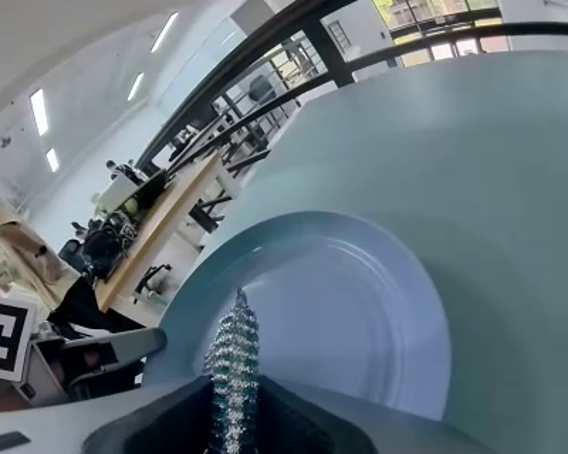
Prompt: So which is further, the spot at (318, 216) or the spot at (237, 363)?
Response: The spot at (318, 216).

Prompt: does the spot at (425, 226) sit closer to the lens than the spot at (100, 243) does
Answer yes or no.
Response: Yes.

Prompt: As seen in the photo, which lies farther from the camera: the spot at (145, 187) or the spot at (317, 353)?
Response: The spot at (145, 187).

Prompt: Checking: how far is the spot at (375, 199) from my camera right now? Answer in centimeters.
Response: 22.3 centimeters.

